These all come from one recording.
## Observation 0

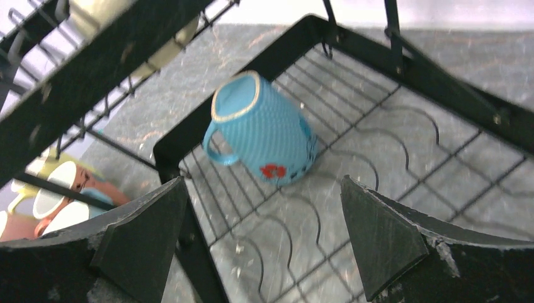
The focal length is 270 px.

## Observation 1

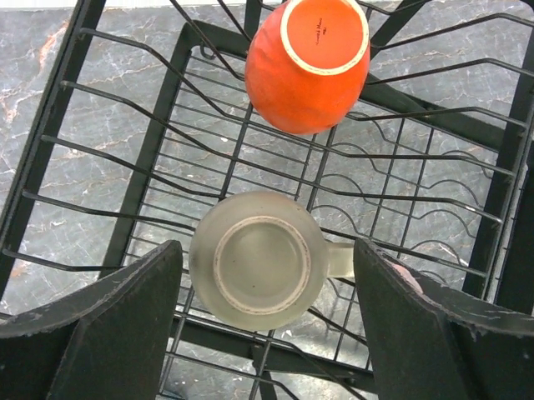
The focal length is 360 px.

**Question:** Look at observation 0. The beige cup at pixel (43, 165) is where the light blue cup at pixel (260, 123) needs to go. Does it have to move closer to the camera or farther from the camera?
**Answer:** Farther

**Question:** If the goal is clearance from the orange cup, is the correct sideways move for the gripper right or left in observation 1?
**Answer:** Left

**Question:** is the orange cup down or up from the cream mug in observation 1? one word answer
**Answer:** Up

